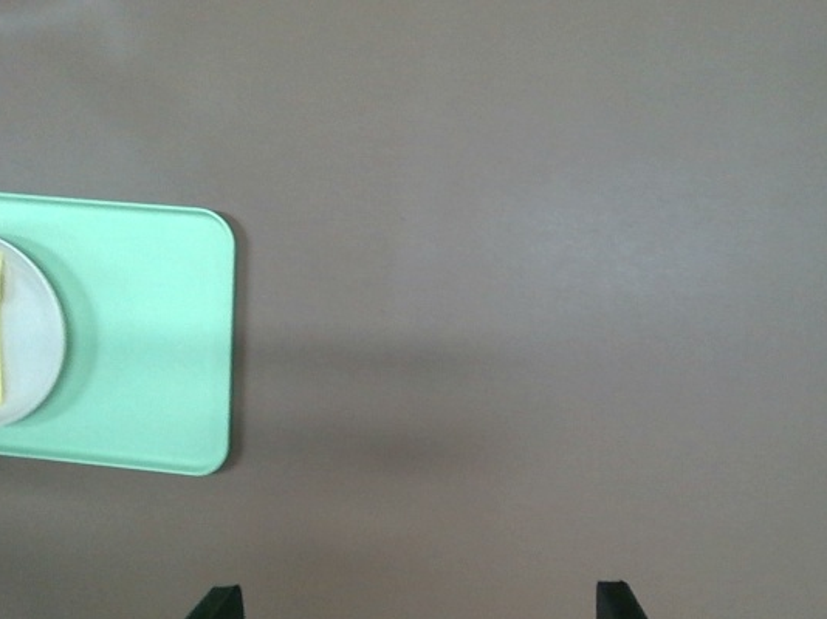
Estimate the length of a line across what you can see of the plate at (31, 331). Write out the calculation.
Real size ≈ 17.5 cm
Edge pixels: (13, 246), (13, 421)
Size in the image = 421 − 246 = 175 px
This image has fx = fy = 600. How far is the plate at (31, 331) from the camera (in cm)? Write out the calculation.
Depth = focal length × real size ÷ size in the image = 600 × 17.5 ÷ 175 = 60.0 cm
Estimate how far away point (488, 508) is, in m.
0.60
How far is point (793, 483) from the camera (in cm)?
56.9
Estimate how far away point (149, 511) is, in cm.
62.8
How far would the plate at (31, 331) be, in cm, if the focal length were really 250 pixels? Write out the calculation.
Depth = focal length × real size ÷ size in the image = 250 × 17.5 ÷ 175 = 25.0 cm
